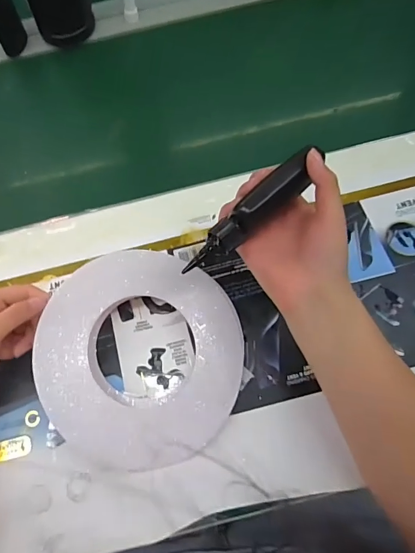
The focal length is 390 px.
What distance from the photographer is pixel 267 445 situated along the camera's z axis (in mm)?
399

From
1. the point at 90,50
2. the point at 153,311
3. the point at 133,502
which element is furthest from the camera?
the point at 90,50

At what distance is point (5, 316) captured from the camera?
0.334m

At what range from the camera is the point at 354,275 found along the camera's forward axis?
1.479 feet

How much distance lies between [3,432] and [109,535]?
0.138 m

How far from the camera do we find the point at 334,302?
31.6 centimetres

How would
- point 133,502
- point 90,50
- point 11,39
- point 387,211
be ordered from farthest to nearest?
point 90,50 → point 11,39 → point 387,211 → point 133,502

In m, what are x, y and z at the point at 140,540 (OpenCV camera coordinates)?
(-0.062, 0.231, 0.366)

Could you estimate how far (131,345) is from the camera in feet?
1.360

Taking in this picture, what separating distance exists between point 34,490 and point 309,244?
33.3 centimetres

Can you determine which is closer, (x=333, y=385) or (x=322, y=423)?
(x=333, y=385)

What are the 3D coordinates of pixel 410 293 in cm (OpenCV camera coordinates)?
(20.9, 1.5, 44.4)

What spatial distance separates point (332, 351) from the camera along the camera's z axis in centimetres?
32.9

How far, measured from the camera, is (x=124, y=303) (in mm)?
430

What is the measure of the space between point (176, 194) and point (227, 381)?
22.4cm

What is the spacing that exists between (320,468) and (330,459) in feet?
0.038

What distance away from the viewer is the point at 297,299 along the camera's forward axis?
331mm

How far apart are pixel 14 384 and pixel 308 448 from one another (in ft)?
0.981

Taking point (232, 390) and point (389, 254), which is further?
point (389, 254)

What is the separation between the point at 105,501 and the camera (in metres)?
0.371

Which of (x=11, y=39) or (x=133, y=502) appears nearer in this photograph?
(x=133, y=502)

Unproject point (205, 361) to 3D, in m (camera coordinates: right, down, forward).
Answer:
(-0.005, 0.080, 0.394)

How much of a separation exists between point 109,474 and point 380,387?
0.821ft
